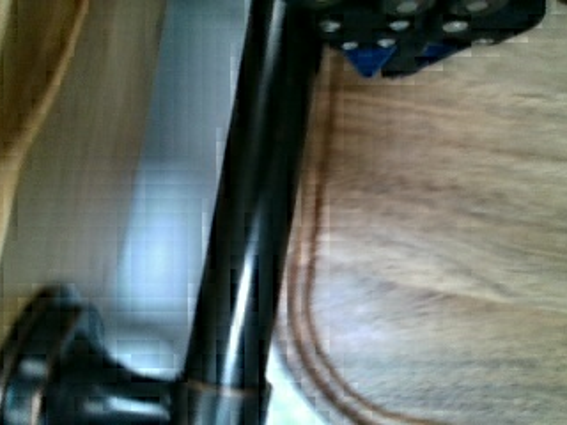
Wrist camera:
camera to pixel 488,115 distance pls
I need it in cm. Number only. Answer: 21.7
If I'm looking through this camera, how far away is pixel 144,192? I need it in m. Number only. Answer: 0.229
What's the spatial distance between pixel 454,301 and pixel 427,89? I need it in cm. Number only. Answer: 8.4
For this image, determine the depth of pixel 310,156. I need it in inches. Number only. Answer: 8.5
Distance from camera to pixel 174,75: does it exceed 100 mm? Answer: yes
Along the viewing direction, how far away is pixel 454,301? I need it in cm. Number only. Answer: 21.0
